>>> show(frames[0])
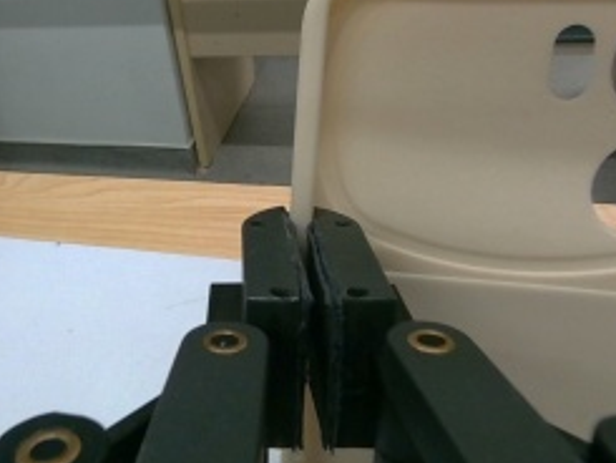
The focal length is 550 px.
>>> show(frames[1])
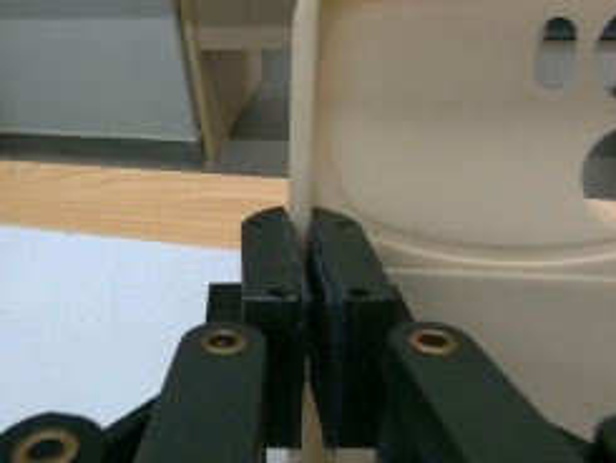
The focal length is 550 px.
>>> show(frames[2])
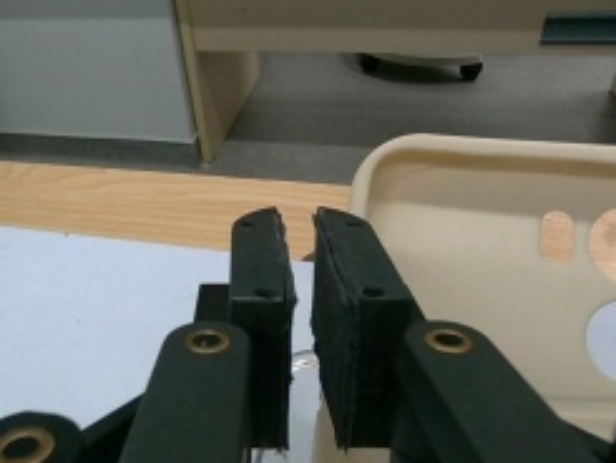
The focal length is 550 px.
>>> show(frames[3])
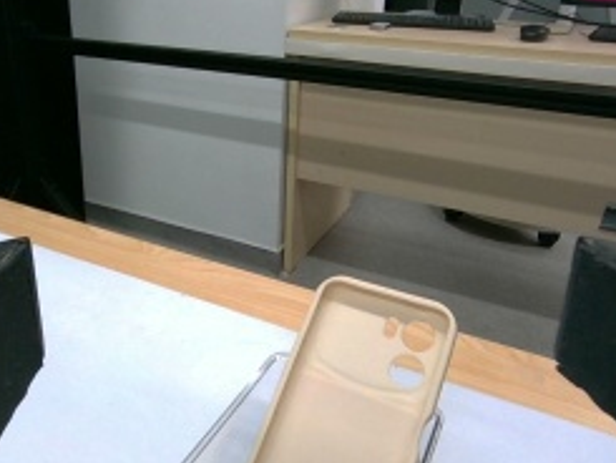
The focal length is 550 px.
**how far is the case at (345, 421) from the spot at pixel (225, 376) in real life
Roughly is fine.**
Looks like 6 in.

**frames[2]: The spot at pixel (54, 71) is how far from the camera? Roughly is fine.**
I'd say 55 in.

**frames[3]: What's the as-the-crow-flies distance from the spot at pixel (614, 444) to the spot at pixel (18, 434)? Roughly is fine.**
Close to 15 in.

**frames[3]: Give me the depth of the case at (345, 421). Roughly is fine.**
Around 12 in.

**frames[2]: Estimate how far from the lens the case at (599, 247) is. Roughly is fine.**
5 in from the camera.

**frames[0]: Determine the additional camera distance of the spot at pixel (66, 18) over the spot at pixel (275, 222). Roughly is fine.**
That's about 46 in.

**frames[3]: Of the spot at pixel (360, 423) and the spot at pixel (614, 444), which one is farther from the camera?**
Probably the spot at pixel (614, 444).

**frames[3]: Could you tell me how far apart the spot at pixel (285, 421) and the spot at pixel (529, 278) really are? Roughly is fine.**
66 in

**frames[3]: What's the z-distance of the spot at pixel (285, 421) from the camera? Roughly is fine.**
Depth: 12 in.

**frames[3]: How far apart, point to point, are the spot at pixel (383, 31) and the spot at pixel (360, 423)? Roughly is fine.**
About 51 in.

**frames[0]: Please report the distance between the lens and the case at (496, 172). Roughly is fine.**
Roughly 5 in.

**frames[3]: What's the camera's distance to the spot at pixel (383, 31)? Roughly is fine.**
It's 56 in away.

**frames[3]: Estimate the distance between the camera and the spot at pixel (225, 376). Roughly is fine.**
I'd say 16 in.

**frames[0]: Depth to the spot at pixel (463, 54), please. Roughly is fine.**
5 in, roughly.

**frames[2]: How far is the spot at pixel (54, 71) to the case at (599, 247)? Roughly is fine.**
Looks like 60 in.

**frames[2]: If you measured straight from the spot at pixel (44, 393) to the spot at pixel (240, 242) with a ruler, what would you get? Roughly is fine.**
It comes to 6 in.

